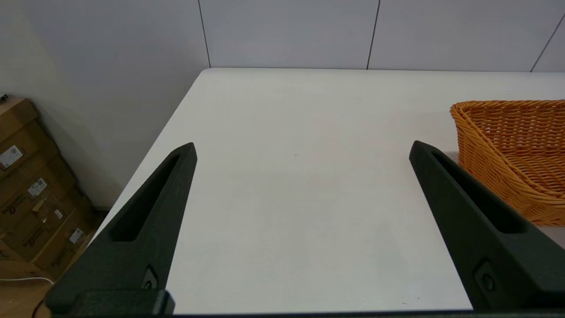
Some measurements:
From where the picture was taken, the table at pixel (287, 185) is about 39.9 centimetres away.
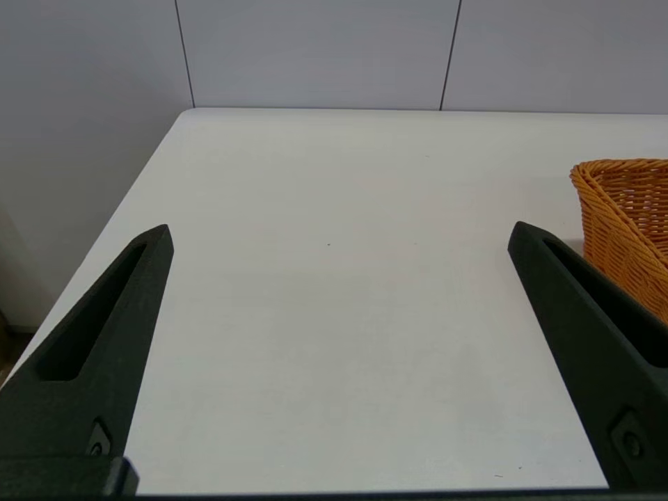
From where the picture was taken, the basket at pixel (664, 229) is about 43.9 centimetres away.
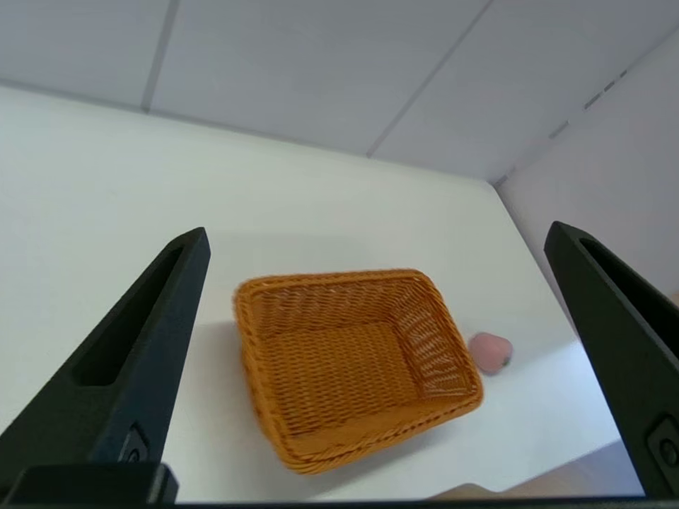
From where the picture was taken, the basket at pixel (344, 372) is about 54.8 centimetres away.
